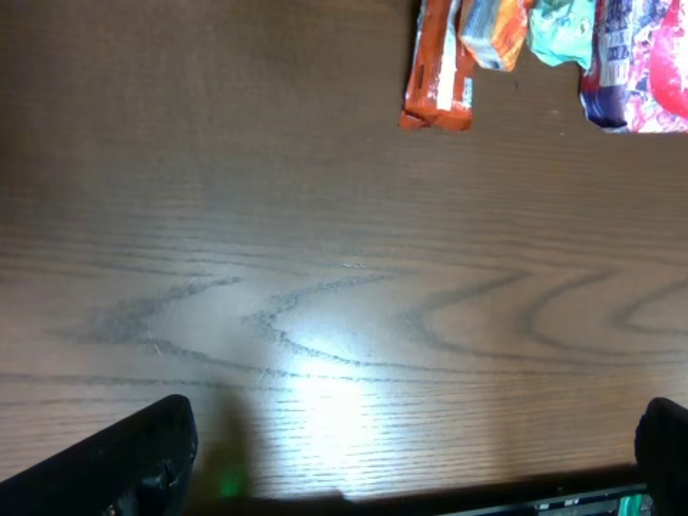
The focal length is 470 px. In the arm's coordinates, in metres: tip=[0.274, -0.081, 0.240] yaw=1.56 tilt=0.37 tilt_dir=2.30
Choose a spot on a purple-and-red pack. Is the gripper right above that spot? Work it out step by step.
Purple-and-red pack: pixel (672, 80)
Spot straight below the gripper: (314, 233)
Gap right in the image: about 0.235 m
Gap up in the image: about 0.107 m
Image right, in the arm's axes = (cos(yaw), sin(yaw)) = (cos(1.56), sin(1.56)) = (0.011, 1.000)
Image up, in the arm's axes = (-sin(yaw), cos(yaw)) = (-1.000, 0.011)
Move = gap right * image right + gap up * image up = 0.235 * (0.011, 1.000) + 0.107 * (-1.000, 0.011) = (-0.104, 0.236) m
Goal = tip + move = (0.274, -0.081) + (-0.104, 0.236) = (0.170, 0.155) m
Length of the move = sqrt((-0.104)^2 + 0.236^2) = 0.258 m
Lined up (within 0.02 m)? 0.258 >= 0.02, so no
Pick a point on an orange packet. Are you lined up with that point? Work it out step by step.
Orange packet: pixel (440, 85)
Spot straight below the gripper: (314, 233)
Gap right in the image: about 0.083 m
Gap up in the image: about 0.101 m
Image right, in the arm's axes = (cos(yaw), sin(yaw)) = (cos(1.56), sin(1.56)) = (0.011, 1.000)
Image up, in the arm's axes = (-sin(yaw), cos(yaw)) = (-1.000, 0.011)
Move = gap right * image right + gap up * image up = 0.083 * (0.011, 1.000) + 0.101 * (-1.000, 0.011) = (-0.100, 0.084) m
Goal = tip + move = (0.274, -0.081) + (-0.100, 0.084) = (0.174, 0.003) m
Length of the move = sqrt((-0.100)^2 + 0.084^2) = 0.131 m
Lined up (within 0.02 m)? 0.131 >= 0.02, so no
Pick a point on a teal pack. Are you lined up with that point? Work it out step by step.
Teal pack: pixel (561, 29)
Spot straight below the gripper: (314, 233)
Gap right in the image: about 0.158 m
Gap up in the image: about 0.136 m
Image right, in the arm's axes = (cos(yaw), sin(yaw)) = (cos(1.56), sin(1.56)) = (0.011, 1.000)
Image up, in the arm's axes = (-sin(yaw), cos(yaw)) = (-1.000, 0.011)
Move = gap right * image right + gap up * image up = 0.158 * (0.011, 1.000) + 0.136 * (-1.000, 0.011) = (-0.134, 0.159) m
Goal = tip + move = (0.274, -0.081) + (-0.134, 0.159) = (0.140, 0.078) m
Length of the move = sqrt((-0.134)^2 + 0.159^2) = 0.208 m
Lined up (within 0.02 m)? 0.208 >= 0.02, so no
